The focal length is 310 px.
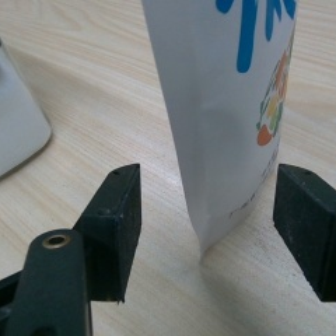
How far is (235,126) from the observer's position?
84 millimetres

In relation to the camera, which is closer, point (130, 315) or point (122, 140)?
point (130, 315)

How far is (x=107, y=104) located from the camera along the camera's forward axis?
21.6cm

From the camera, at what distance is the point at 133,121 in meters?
0.202

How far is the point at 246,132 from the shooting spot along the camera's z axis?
0.091 metres

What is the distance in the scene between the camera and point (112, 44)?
26.3cm

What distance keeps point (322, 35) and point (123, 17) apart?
6.99 inches

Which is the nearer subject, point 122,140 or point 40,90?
point 122,140

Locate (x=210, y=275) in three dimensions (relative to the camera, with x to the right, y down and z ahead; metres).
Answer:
(0.019, 0.048, 0.136)

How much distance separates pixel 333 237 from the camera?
6.9 centimetres

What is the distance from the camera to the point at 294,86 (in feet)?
0.667

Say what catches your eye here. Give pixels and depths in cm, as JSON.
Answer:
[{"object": "pouch", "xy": [223, 105], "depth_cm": 7.4}]

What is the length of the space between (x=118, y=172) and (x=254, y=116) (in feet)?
0.144

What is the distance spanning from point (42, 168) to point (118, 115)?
0.059m

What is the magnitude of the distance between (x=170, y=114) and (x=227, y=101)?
18 mm

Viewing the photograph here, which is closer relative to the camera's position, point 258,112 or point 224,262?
point 258,112

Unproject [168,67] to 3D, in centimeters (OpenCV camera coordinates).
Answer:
(0.0, -1.9, 5.9)

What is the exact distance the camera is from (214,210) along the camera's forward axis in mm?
112
